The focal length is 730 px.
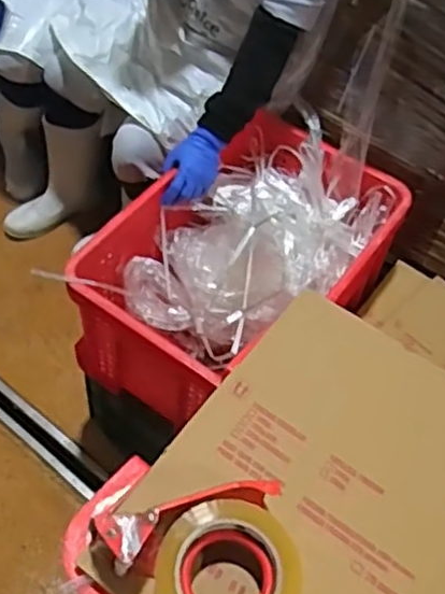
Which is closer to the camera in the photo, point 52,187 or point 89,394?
point 89,394

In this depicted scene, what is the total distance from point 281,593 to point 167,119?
1.04 metres

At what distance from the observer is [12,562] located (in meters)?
1.38

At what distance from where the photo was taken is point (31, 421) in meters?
1.55

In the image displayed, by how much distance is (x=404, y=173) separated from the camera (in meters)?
1.35

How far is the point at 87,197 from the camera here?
1.85 metres

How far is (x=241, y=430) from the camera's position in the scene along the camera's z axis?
27.23 inches

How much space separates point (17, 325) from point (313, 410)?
3.788ft

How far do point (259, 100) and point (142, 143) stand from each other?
0.897ft

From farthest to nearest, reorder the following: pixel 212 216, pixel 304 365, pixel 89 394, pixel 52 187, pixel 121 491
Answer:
pixel 52 187, pixel 89 394, pixel 212 216, pixel 304 365, pixel 121 491

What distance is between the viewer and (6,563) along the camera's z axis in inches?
54.28

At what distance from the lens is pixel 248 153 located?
55.81 inches

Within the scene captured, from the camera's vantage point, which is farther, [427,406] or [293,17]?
[293,17]

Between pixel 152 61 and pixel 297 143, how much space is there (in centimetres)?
35.8

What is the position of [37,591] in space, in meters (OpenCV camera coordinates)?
(-0.342, 0.542, 1.336)

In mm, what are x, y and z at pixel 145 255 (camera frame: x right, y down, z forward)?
(-139, -75, 1309)

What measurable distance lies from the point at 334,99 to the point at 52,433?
35.16 inches

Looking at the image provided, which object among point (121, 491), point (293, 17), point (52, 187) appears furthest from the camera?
point (52, 187)

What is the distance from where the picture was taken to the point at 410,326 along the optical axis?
1.34 meters

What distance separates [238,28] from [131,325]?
0.61 m

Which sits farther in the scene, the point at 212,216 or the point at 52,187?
the point at 52,187

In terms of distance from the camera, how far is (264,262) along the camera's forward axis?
1.15m

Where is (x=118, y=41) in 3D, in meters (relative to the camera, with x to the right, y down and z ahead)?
(-0.213, -0.524, 1.485)
